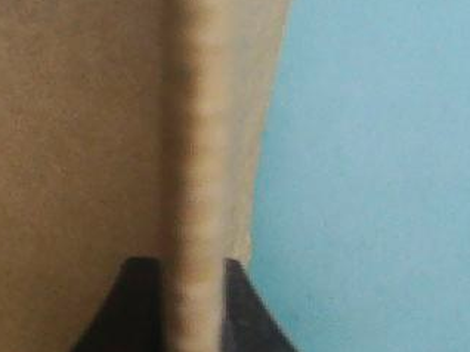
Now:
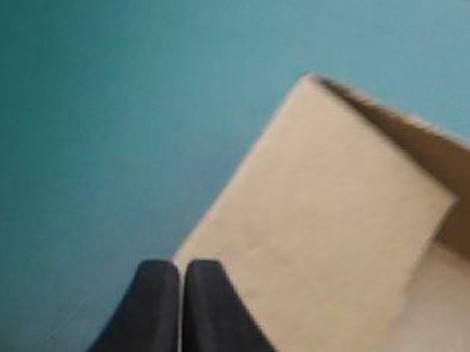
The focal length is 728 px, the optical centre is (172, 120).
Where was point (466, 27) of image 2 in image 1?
out of view
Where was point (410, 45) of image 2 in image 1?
out of view
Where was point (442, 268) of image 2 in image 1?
out of view
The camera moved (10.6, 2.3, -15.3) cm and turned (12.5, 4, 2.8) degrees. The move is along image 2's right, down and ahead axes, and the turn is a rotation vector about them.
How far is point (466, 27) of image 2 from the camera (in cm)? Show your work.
Same point in image 1: out of view, so can't triangulate
Depth: about 50.2 cm
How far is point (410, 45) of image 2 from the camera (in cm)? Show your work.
Same point in image 1: out of view, so can't triangulate
Depth: about 49.7 cm
